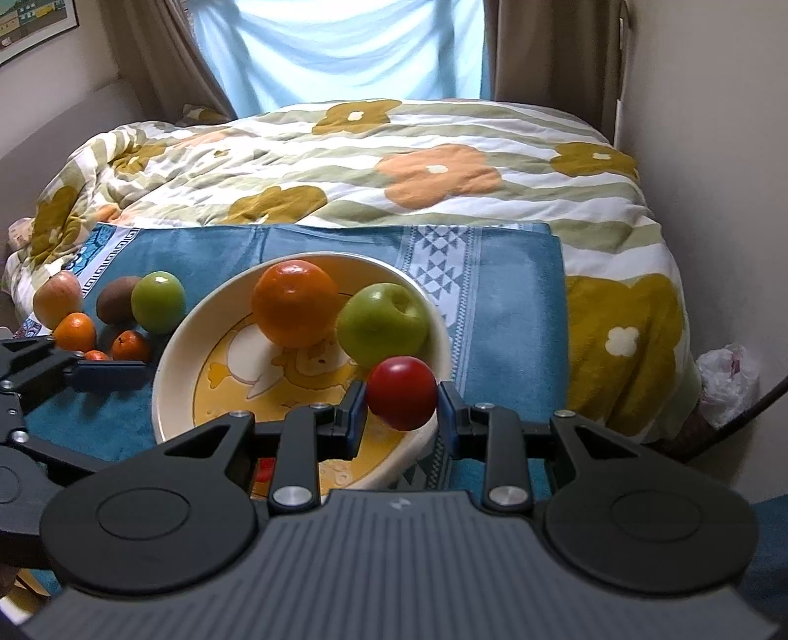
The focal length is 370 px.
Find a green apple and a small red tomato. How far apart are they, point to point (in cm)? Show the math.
Green apple: at (384, 321), depth ≈ 21.3 cm
Small red tomato: at (400, 387), depth ≈ 13.0 cm
Difference in the image plane ≈ 2.2 cm
Depth difference = 21.3 - 13.0 = 8.3 cm
Total distance = √(difference in the image plane² + depth difference²) = √(2.2² + 8.3²) = 8.6 cm
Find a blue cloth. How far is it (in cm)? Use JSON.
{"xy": [272, 54], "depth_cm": 132.0}
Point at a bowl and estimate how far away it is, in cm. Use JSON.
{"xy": [217, 365], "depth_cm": 25.6}
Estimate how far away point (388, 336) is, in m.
0.21
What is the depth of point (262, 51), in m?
1.31
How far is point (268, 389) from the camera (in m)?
0.24
